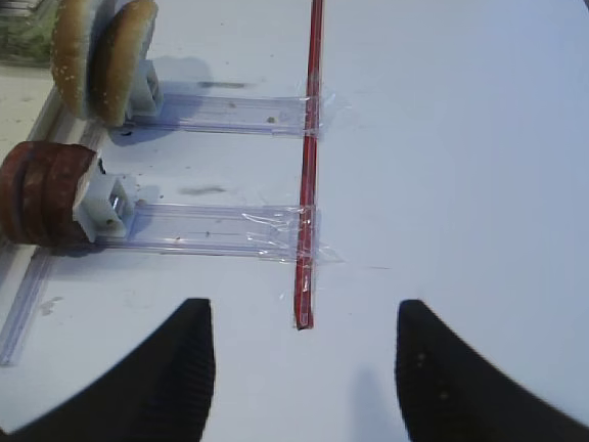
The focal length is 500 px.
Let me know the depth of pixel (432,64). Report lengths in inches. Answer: 17.1
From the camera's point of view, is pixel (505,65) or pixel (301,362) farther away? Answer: pixel (505,65)
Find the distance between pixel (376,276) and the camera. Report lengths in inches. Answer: 12.6
